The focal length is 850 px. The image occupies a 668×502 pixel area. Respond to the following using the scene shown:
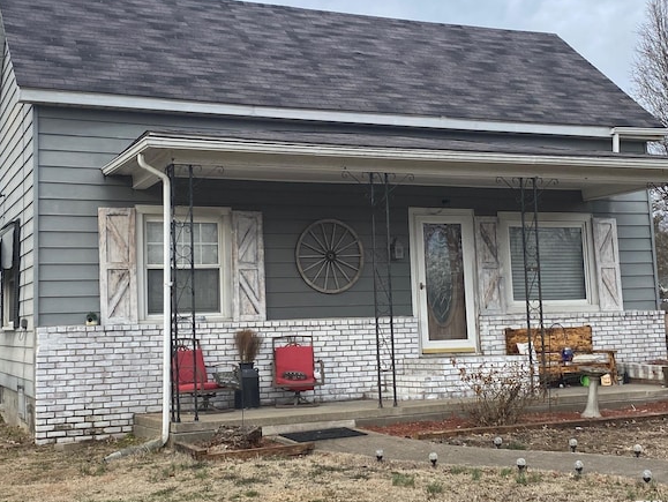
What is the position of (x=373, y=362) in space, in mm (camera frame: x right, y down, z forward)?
(485, 1384, 10531)

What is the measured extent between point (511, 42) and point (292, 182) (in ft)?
20.1

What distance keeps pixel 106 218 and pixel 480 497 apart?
5.64 m

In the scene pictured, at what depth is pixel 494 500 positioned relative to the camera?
17.7ft

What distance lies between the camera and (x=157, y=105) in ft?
32.3

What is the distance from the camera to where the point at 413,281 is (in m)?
10.9

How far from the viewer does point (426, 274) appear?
11053mm

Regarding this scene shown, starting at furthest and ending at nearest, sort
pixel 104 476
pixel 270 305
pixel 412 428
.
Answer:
1. pixel 270 305
2. pixel 412 428
3. pixel 104 476

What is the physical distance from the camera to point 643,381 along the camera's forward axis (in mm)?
11210

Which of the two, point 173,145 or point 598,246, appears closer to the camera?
point 173,145

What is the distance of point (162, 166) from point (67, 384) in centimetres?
253

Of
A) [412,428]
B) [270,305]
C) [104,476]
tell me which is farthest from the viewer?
[270,305]

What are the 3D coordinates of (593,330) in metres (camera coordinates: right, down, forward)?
(3.55, 1.09, 11.68)

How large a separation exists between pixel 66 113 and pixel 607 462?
669cm

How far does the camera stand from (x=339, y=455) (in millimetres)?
7082

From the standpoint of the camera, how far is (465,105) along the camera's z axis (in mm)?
11757

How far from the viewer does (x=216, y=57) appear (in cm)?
1128

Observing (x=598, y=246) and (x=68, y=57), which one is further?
(x=598, y=246)

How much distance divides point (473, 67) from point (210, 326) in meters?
6.15

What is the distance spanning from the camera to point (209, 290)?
32.9ft

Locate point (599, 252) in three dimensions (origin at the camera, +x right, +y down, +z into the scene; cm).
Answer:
(371, 2, 1193)

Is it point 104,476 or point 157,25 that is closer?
point 104,476

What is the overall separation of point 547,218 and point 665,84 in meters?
8.93
